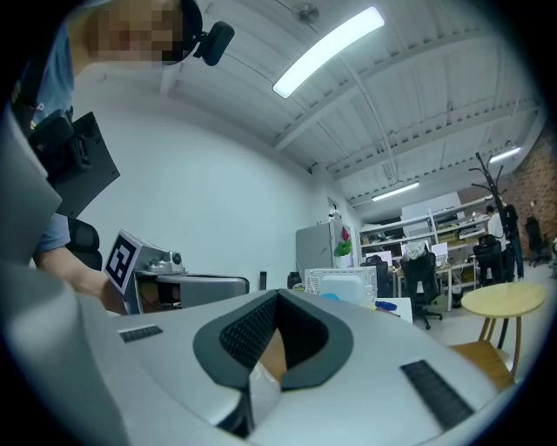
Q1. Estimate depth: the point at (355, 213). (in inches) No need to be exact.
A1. 137 inches

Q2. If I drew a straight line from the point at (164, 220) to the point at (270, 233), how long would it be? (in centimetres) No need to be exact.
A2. 98 centimetres

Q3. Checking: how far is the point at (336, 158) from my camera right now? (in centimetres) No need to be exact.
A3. 211 centimetres

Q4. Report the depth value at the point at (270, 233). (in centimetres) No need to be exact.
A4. 141 centimetres

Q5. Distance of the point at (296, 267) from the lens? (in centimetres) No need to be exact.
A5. 154 centimetres

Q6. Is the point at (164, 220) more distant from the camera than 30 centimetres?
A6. Yes

